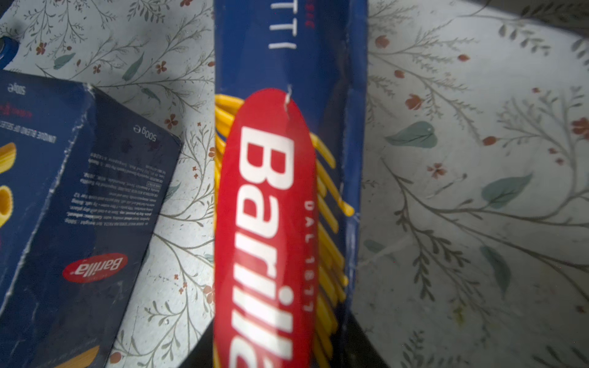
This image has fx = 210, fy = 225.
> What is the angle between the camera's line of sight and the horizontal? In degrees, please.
75
